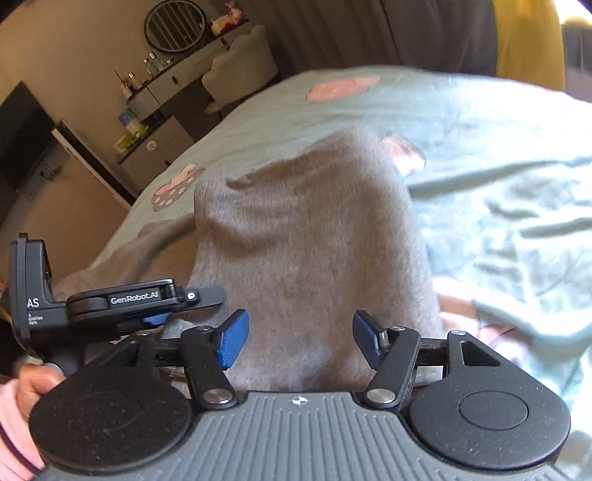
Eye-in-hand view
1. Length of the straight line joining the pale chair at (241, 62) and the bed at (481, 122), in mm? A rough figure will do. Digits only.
1184
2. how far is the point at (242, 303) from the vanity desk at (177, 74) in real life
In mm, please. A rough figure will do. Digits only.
1433
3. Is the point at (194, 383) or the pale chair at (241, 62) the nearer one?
point at (194, 383)
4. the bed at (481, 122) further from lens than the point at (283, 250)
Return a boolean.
true
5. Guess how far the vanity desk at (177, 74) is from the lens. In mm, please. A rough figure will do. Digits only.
1089
